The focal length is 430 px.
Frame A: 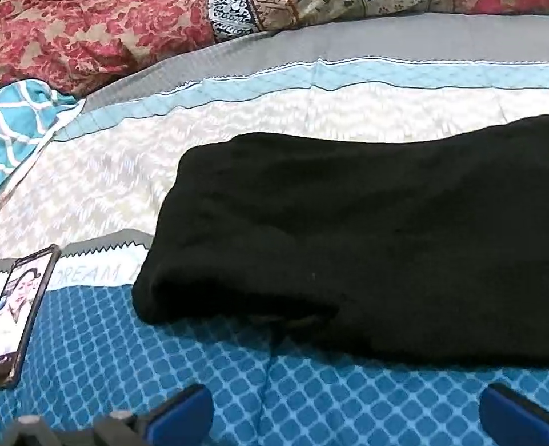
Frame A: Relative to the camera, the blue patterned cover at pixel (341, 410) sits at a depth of twenty centimetres.
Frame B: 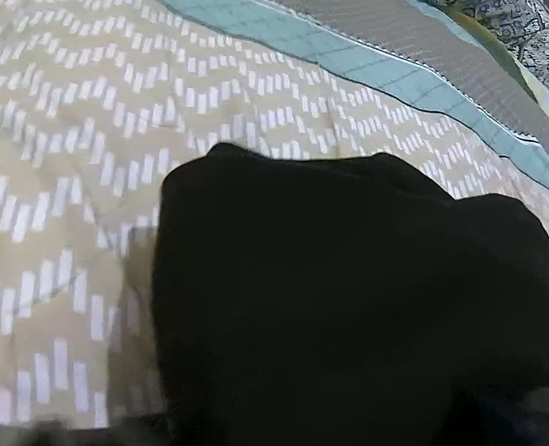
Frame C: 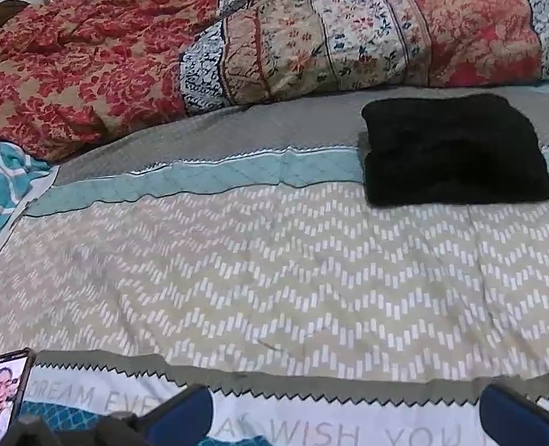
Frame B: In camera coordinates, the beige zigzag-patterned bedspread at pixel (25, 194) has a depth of fourteen centimetres.
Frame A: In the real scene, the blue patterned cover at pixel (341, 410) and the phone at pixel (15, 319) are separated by thirty-one centimetres, point to point.
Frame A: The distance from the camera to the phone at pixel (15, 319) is thirty-four centimetres.
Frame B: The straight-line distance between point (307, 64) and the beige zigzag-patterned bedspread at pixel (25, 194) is twenty-two centimetres.
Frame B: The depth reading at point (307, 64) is thirty centimetres.
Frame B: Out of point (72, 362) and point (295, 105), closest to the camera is point (72, 362).
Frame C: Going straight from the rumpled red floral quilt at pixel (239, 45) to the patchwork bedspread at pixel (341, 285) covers fifty-three centimetres.
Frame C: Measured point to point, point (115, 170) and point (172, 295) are thirty-five centimetres apart.
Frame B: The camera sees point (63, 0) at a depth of twenty-two centimetres.
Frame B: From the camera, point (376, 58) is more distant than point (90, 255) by twenty-two centimetres.
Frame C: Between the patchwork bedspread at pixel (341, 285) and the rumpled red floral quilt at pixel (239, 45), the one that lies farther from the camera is the rumpled red floral quilt.
